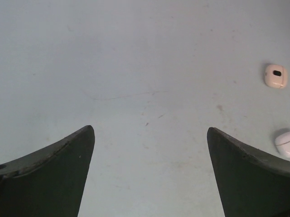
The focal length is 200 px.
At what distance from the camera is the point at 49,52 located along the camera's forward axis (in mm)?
395

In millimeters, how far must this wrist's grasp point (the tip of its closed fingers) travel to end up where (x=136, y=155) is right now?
210

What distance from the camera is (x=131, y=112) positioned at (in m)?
0.37

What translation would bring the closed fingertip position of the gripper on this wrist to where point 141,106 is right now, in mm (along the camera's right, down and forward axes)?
(-11, -21, 226)

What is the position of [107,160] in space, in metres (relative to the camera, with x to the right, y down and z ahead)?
(-0.066, 0.090, 0.342)

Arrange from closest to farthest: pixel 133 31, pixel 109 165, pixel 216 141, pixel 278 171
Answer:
1. pixel 278 171
2. pixel 216 141
3. pixel 109 165
4. pixel 133 31

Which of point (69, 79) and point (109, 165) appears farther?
point (69, 79)

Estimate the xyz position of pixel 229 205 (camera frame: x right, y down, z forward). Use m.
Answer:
(0.046, 0.054, 0.104)

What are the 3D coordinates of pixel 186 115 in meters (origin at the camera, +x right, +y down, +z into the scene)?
(0.082, 0.013, 0.378)

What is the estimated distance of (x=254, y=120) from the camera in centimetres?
38.6

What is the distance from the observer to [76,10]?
0.43 m

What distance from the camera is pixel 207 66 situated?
41.5cm

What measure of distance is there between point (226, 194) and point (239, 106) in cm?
32.6

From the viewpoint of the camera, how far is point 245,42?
442 millimetres

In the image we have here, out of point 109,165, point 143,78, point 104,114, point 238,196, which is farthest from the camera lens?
point 143,78

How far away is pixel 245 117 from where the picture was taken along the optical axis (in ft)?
1.26

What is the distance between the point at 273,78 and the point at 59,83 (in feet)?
1.42

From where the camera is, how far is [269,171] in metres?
0.07

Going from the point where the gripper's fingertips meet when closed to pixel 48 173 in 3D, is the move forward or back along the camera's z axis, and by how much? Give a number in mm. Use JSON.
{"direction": "back", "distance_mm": 62}

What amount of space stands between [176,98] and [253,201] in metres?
0.31

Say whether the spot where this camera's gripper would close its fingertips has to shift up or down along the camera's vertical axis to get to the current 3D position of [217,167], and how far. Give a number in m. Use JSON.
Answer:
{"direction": "down", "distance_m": 0.019}

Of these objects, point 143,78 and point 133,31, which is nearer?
point 143,78

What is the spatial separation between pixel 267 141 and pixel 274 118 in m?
0.05

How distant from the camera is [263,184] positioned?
7.2 centimetres

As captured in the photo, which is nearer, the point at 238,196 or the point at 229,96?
the point at 238,196

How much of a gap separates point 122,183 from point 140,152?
2.40 inches

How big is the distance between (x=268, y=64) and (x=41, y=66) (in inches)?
19.15
